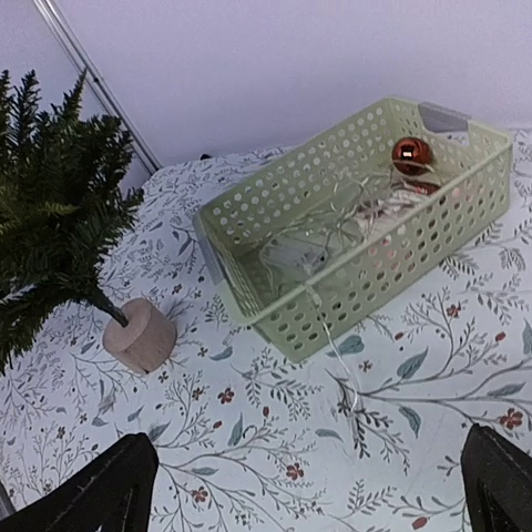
With pixel x growing to the right, is the x of the red bauble @ (411, 153) minus the x of the tree @ (22, 210) positive or negative?
Answer:
positive
From the camera's view, which side of the red bauble @ (411, 153) should you push, left or right, to slide it toward the tree @ (22, 210)?
Answer:
right
Cutting a taut straight cable from the camera to each object, which object, the red bauble @ (411, 153) or the tree @ (22, 210), gets the longer cable?
Answer:
the red bauble
Someone says the red bauble @ (411, 153) is nearer to the camera than the tree @ (22, 210). Are they right?
Answer:
no
